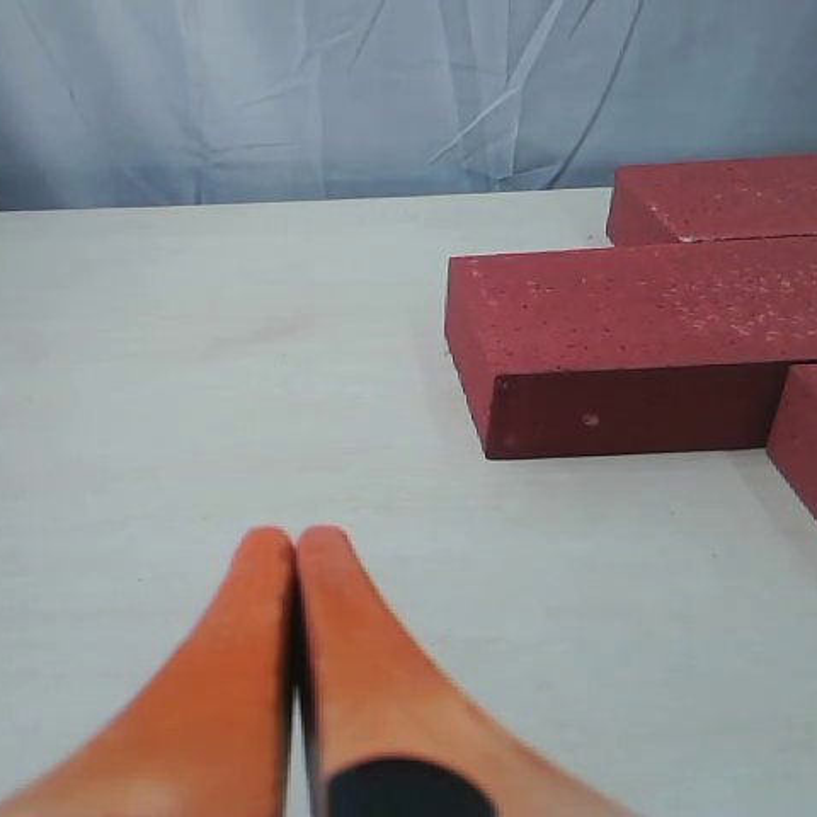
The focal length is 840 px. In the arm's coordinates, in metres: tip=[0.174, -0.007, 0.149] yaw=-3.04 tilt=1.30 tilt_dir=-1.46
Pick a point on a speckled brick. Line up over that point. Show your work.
Speckled brick: pixel (634, 349)
Spot straight below the gripper: below the image
Error right in the image: about 0.155 m
Error up in the image: about 0.239 m
Image right, in the arm's axes = (cos(yaw), sin(yaw)) = (cos(-3.04), sin(-3.04)) = (-0.995, -0.101)
Image up, in the arm's axes = (-sin(yaw), cos(yaw)) = (0.101, -0.995)
Move = error right * image right + error up * image up = 0.155 * (-0.995, -0.101) + 0.239 * (0.101, -0.995) = (-0.130, -0.253) m
Goal = tip + move = (0.174, -0.007) + (-0.130, -0.253) = (0.044, -0.260) m
Distance to move = sqrt((-0.130)^2 + (-0.253)^2) = 0.284 m
Lined up before the move (within 0.02 m)? 0.284 >= 0.02, so no
